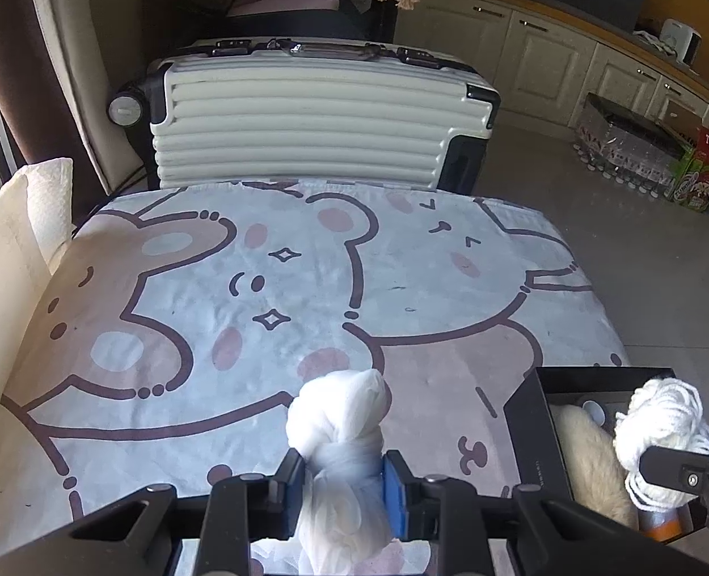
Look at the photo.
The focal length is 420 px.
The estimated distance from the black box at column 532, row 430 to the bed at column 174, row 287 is 400 mm.
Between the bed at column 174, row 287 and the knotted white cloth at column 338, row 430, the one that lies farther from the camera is the bed.
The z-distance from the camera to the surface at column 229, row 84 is 494 mm.
